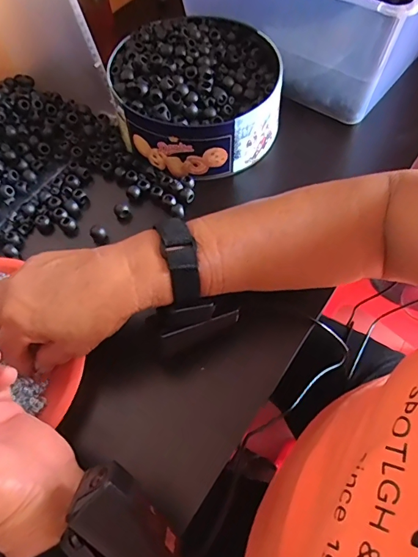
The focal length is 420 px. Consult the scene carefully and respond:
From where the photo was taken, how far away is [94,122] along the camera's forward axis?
487 millimetres

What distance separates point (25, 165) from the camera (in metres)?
0.452

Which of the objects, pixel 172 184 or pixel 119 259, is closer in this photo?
pixel 119 259

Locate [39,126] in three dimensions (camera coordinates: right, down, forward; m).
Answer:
(-0.190, -0.170, 0.470)

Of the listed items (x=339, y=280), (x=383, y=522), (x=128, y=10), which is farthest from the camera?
(x=128, y=10)

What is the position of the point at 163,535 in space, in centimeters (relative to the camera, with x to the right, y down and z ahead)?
(-2.5, 14.0, 22.9)

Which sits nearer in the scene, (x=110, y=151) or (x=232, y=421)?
(x=232, y=421)

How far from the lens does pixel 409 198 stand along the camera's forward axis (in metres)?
0.291

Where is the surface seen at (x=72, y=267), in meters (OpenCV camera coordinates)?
(-0.098, -0.008, 0.301)

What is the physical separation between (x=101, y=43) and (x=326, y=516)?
59.9 centimetres

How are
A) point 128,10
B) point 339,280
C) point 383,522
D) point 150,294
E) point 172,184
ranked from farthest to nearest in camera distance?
point 128,10 → point 172,184 → point 339,280 → point 150,294 → point 383,522

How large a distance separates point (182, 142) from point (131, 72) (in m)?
0.097

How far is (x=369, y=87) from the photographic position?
1.468ft

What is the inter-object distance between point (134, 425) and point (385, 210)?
11.01 inches

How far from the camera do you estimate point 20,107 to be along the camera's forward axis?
471 millimetres

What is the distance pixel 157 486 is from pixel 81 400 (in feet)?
0.332

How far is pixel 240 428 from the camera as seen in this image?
0.390 metres

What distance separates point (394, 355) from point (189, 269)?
39.4cm

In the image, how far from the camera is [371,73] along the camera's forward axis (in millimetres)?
432

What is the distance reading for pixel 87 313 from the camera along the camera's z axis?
29.2 centimetres

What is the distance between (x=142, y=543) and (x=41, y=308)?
15.8 cm

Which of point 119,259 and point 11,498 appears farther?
point 119,259

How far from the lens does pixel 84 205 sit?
0.457m
